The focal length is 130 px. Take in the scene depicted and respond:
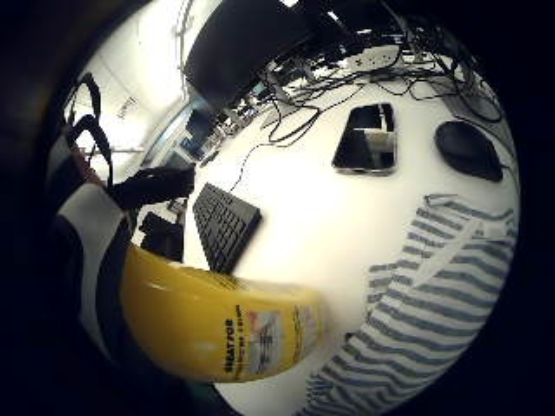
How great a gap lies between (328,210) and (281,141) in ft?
0.697

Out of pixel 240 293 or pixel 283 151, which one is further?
pixel 283 151

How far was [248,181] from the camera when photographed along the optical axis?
0.894ft

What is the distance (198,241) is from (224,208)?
129mm

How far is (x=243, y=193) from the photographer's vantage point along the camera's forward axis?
0.257 metres

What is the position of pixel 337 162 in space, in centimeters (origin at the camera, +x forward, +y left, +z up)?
(13.9, -6.4, 4.4)

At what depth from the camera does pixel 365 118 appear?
0.143m

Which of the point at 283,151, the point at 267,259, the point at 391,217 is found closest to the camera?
the point at 391,217

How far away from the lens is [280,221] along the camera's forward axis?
0.160 meters

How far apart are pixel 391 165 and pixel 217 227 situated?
0.833ft

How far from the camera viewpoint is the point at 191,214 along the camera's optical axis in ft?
1.316

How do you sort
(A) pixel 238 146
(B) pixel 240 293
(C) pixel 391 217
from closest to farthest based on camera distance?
1. (B) pixel 240 293
2. (C) pixel 391 217
3. (A) pixel 238 146

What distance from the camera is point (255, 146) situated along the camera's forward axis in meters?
0.357

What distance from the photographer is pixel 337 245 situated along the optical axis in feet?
0.341

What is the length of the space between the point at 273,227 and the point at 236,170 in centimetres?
24.3

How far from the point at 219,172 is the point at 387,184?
478mm

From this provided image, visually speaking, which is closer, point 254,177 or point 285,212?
point 285,212

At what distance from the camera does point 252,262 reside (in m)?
0.150

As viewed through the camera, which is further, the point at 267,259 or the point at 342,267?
the point at 267,259

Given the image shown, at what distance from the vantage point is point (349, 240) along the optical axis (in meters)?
0.100

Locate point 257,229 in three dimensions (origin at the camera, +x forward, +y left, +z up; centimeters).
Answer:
(17.6, 3.3, -4.0)

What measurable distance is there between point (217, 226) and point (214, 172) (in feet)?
1.166

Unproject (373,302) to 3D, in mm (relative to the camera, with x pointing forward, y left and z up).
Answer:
(61, -62, -69)
